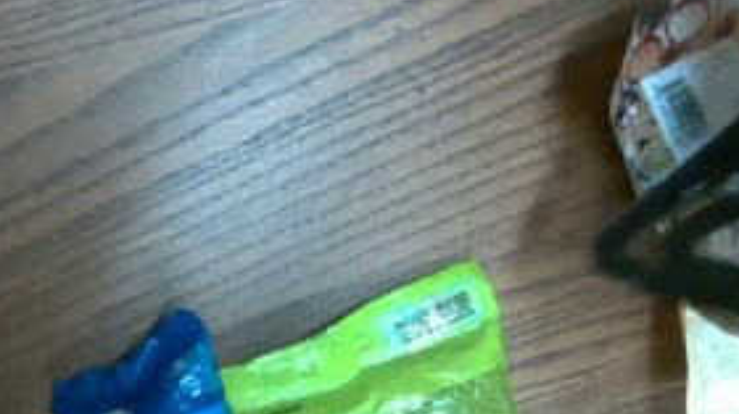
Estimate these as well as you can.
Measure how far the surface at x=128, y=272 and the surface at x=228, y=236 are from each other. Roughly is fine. ~4 centimetres
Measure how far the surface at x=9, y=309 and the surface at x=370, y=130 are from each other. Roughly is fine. ~15 centimetres
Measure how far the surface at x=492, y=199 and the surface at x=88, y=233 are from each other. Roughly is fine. ~15 centimetres
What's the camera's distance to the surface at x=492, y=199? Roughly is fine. ~34 centimetres
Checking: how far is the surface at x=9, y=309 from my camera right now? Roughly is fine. ~30 centimetres
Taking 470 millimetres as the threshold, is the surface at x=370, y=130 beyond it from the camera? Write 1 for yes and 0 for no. 0
